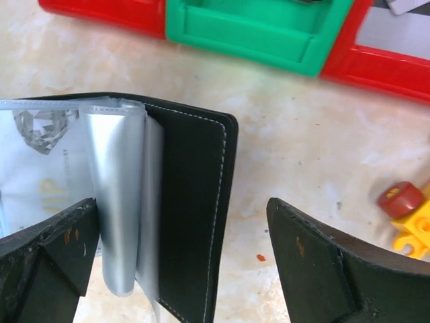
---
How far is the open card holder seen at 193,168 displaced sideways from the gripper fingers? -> 0.6 centimetres to the right
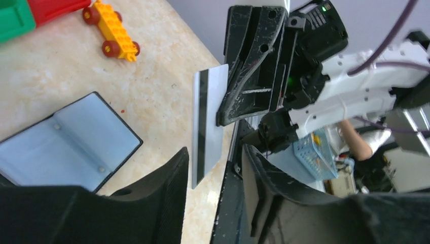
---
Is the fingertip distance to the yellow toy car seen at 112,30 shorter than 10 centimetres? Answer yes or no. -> no
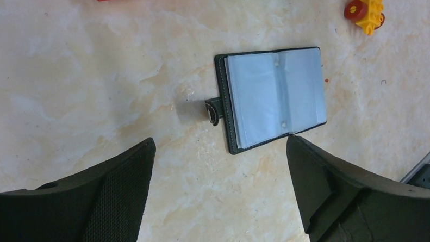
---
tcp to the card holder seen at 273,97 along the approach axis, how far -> about 10.1 centimetres
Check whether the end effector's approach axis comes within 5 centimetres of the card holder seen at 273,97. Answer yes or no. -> no
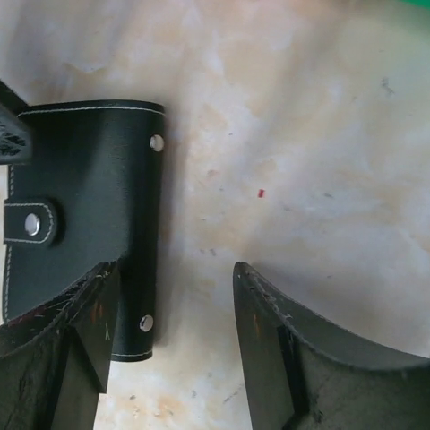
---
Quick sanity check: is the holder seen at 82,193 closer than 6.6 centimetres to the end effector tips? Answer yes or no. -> yes
